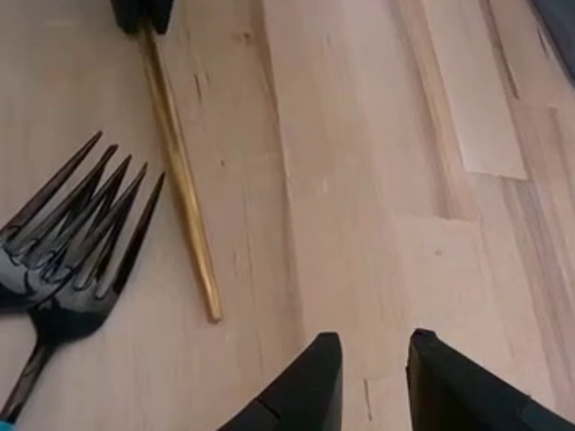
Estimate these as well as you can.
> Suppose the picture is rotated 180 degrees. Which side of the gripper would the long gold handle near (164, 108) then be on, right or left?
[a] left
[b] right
b
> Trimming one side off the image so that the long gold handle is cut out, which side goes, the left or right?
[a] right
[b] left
b
